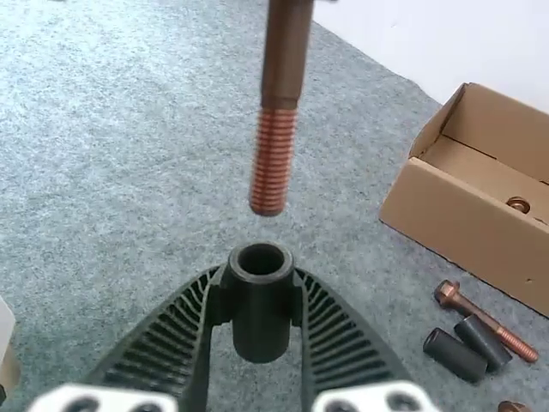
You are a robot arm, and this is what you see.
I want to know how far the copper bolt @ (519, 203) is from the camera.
Approximately 35.7 cm.

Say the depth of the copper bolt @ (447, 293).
Roughly 27.4 cm.

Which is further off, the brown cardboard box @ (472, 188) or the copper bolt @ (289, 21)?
The brown cardboard box, I'd say.

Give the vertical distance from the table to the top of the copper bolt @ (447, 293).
It reaches 1.7 cm.

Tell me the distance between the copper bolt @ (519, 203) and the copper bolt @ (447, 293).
They're about 14.6 cm apart.

